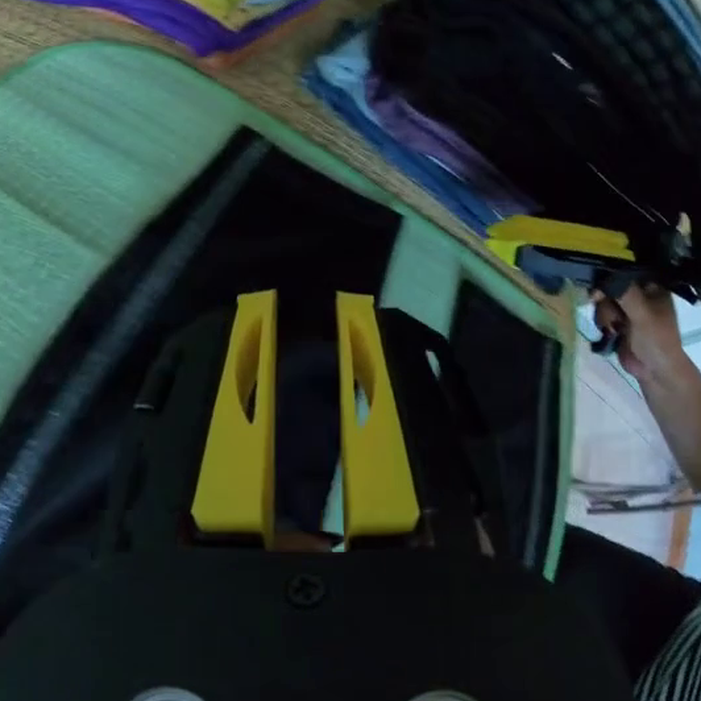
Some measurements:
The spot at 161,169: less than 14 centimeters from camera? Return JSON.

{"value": false}

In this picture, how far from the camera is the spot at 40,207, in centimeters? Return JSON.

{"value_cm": 19.6}

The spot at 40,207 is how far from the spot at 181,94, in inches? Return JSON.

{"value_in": 6.8}

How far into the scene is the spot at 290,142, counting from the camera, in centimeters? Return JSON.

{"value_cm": 32.3}

